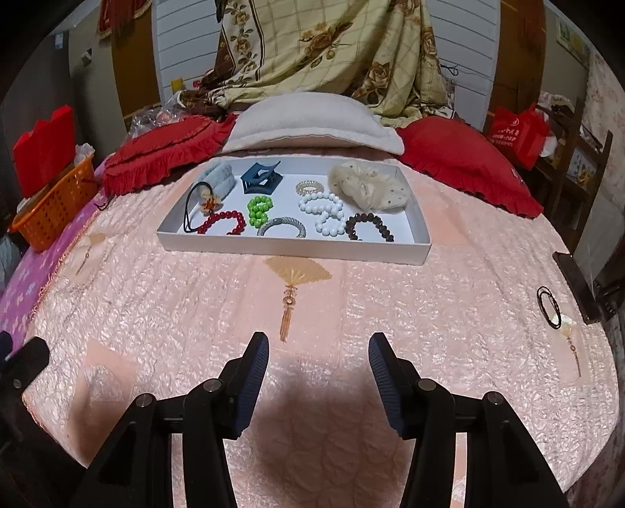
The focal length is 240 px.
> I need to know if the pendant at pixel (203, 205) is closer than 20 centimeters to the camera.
Nope
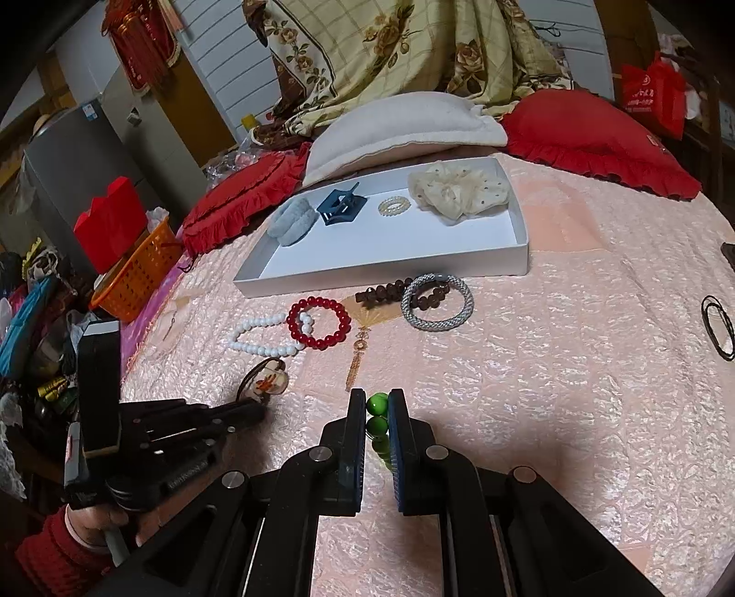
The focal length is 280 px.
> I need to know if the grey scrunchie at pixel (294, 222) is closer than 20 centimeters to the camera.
Nope
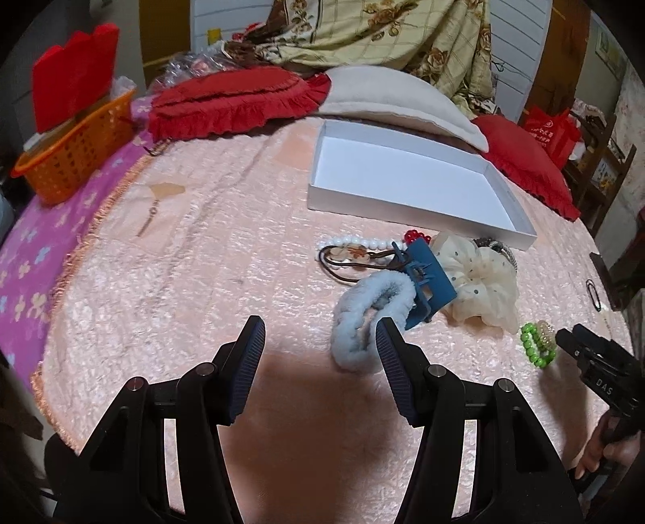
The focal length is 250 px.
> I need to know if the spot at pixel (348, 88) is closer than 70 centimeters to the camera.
Yep
